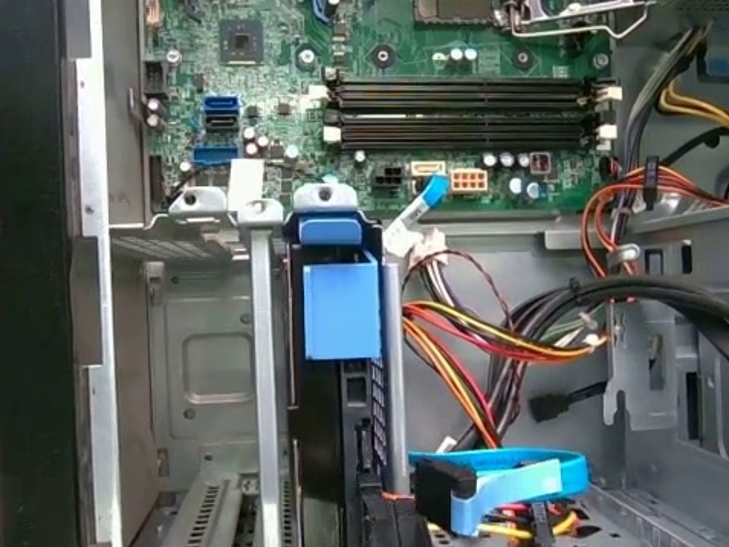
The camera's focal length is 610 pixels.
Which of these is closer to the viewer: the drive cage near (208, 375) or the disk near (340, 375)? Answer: The disk.
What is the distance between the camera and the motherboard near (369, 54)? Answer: 31.4 cm.
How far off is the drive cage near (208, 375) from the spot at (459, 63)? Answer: 20.9 cm.
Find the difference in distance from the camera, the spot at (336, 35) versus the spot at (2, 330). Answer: 17.3 cm.
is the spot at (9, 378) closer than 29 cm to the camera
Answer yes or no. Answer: Yes.
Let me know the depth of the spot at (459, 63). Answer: 32.0 cm.
